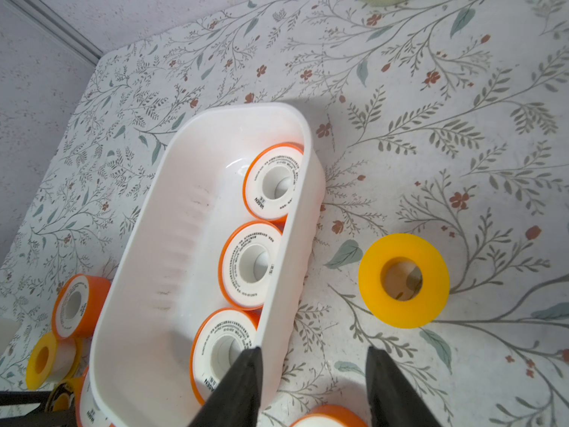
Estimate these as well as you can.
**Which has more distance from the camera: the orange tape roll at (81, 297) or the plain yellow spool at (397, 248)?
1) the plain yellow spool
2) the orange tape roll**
2)

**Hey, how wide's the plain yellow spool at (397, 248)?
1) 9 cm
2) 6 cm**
2)

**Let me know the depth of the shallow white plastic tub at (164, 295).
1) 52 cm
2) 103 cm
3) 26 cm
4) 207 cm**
3)

